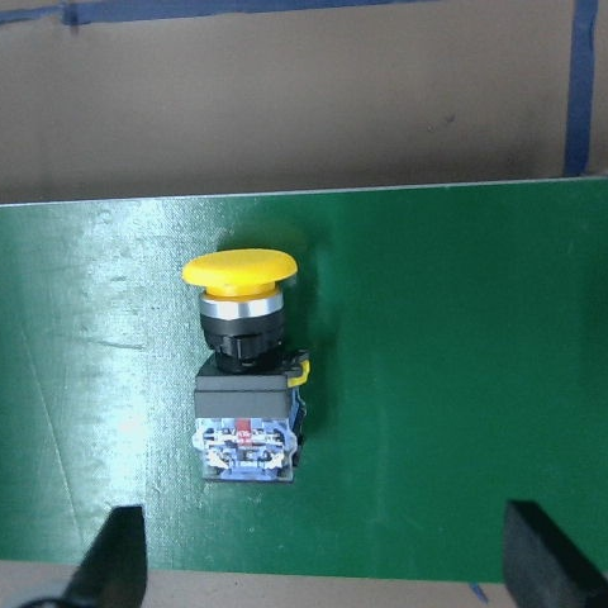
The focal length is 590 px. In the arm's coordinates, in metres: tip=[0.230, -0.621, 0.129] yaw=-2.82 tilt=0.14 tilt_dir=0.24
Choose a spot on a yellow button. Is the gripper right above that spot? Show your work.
Yellow button: at (237, 272)
Going straight down, the gripper lands at: (333, 441)
Offset right in the picture ≈ -0.028 m
Offset up in the picture ≈ 0.066 m
Picture right, in the arm's axes = (cos(yaw), sin(yaw)) = (cos(-2.82), sin(-2.82)) = (-0.949, -0.316)
Picture up, in the arm's axes = (-sin(yaw), cos(yaw)) = (0.316, -0.949)
Move = offset right × picture right + offset up × picture up = -0.028 × (-0.949, -0.316) + 0.066 × (0.316, -0.949) = (0.047, -0.054) m
Target = tip + move = (0.230, -0.621) + (0.047, -0.054) = (0.277, -0.675) m
Distance to move = √(0.047² + (-0.054)²) = 0.072 m
Lined up (within 0.02 m)? 0.072 ≥ 0.02, so no
